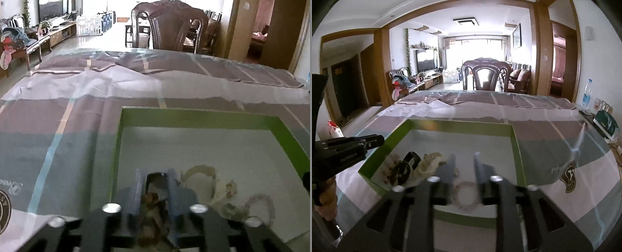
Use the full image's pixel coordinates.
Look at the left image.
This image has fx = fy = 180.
Between the striped cloth at (x=36, y=130) and the spot at (x=23, y=27), the greater distance from the camera belongs to the spot at (x=23, y=27).
The distance between the lens and the spot at (x=112, y=150) is 0.281 m.
The camera depth at the green box at (x=297, y=144) is 0.224 m.
In camera coordinates, the spot at (x=297, y=189) has a depth of 0.228 m.
The range from the camera to the spot at (x=228, y=26) is 1.921 m.
